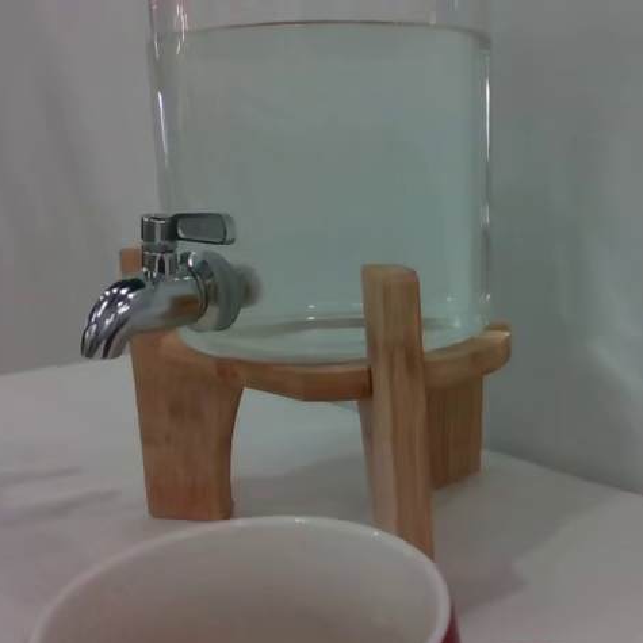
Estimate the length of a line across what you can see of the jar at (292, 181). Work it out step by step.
True size ~ 13.9 cm
Endpoints: (160, 181), (486, 181)
Apparent size = 486 - 160 = 326 px
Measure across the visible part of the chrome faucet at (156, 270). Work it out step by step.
True size ~ 4.3 cm
Endpoints: (142, 217), (171, 327)
Apparent size = sqrt((171 - 142)**2 + (327 - 217)**2) = 114 px
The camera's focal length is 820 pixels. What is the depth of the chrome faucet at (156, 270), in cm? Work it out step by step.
Depth = focal length * true size / apparent size = 820 * 4.3 / 114 = 30.9 cm
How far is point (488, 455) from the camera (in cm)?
52.2
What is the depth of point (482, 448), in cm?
54.3
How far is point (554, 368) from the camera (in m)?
0.490
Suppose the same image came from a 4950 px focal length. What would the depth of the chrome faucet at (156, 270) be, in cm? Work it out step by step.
Depth = focal length * true size / apparent size = 4950 * 4.3 / 114 = 186.7 cm
